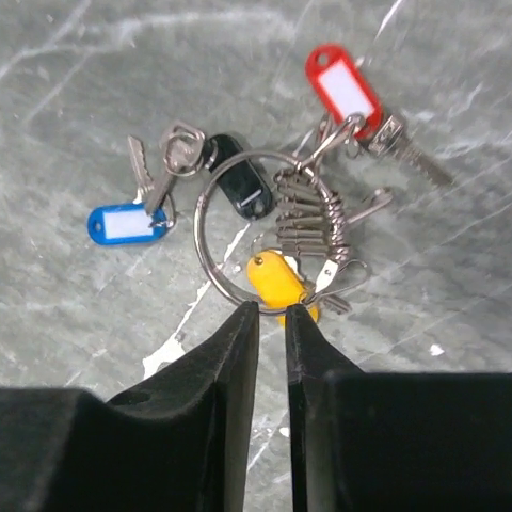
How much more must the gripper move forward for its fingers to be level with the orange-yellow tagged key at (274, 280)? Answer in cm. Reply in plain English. The orange-yellow tagged key at (274, 280): 6.5 cm.
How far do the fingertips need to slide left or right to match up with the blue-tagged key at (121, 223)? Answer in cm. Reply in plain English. About 8.8 cm to the left.
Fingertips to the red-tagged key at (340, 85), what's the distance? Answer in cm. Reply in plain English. That's about 12.7 cm.
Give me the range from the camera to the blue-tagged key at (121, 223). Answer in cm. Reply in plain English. The blue-tagged key at (121, 223) sits about 25.5 cm away.
